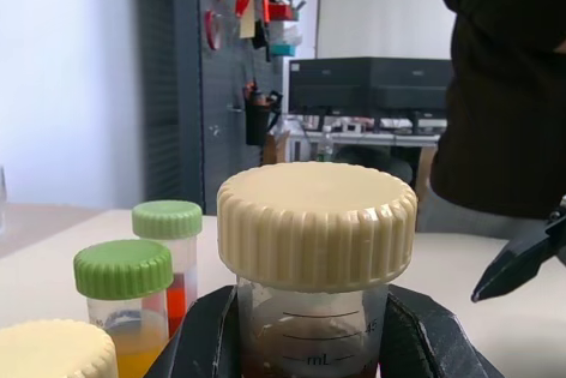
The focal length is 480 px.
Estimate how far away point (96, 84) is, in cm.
101.0
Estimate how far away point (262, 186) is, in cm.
7.7
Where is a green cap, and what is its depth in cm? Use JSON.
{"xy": [132, 268], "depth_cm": 16.1}
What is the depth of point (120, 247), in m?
0.175
